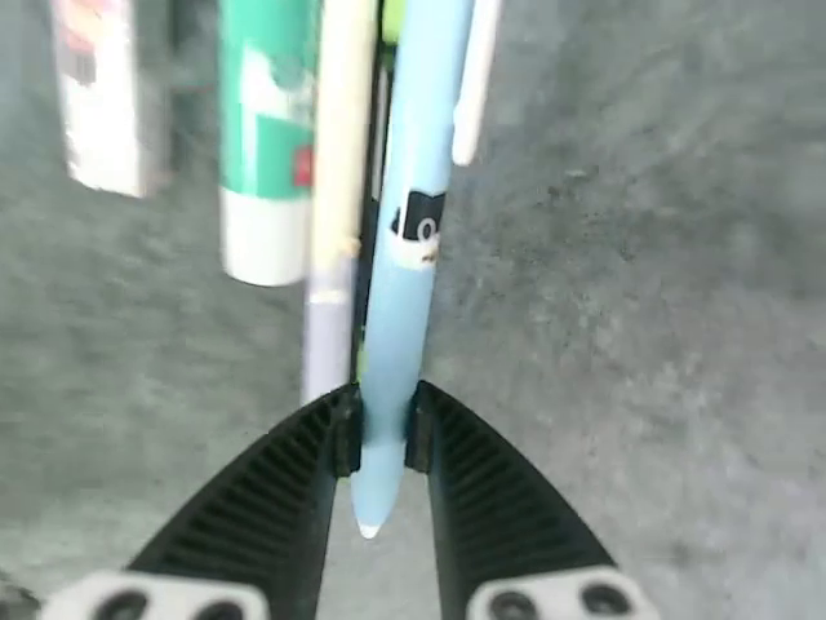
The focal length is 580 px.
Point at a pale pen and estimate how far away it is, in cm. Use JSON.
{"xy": [332, 155], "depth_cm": 13.4}
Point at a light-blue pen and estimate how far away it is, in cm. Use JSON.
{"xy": [400, 257], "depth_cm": 11.5}
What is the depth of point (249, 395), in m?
0.18
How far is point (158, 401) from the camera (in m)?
0.19
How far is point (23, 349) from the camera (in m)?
0.18
